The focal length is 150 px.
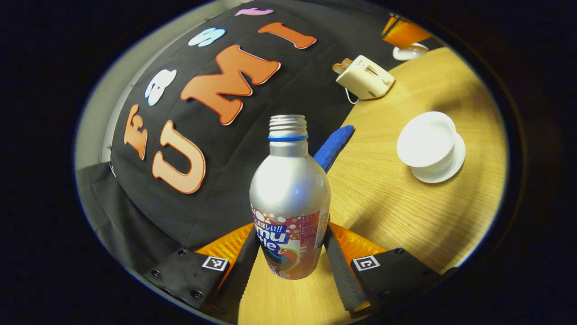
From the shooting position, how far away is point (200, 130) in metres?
0.473

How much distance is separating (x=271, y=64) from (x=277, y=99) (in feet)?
0.625

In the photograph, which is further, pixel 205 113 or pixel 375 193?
pixel 205 113

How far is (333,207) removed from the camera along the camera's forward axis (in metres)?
0.281

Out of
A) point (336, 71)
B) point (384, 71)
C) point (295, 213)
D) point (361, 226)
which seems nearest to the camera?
point (295, 213)

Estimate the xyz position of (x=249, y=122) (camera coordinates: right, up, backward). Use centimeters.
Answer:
(-14.5, 18.2, -49.9)

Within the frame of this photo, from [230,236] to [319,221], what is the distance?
0.076 meters

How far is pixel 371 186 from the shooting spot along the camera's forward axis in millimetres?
227

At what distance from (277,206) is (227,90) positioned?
0.552m

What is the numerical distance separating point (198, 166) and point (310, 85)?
58.1 cm

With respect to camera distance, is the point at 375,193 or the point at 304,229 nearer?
the point at 304,229

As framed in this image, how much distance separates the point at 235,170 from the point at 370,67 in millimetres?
627

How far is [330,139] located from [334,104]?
185 millimetres

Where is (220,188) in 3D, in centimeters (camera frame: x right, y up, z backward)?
(-27.0, -10.2, -52.5)

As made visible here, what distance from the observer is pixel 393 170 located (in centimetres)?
19.6

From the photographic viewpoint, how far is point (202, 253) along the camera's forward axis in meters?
0.072

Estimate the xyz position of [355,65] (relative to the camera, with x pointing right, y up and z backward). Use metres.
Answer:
(0.205, 0.342, -0.300)

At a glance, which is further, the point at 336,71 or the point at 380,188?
the point at 336,71

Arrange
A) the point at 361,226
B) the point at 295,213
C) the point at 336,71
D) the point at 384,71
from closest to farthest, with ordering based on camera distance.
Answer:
the point at 295,213, the point at 361,226, the point at 384,71, the point at 336,71

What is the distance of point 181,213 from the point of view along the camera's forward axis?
1.646ft

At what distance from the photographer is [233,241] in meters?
0.096

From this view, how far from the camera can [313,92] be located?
1.686 ft

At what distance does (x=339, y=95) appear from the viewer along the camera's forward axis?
521 mm
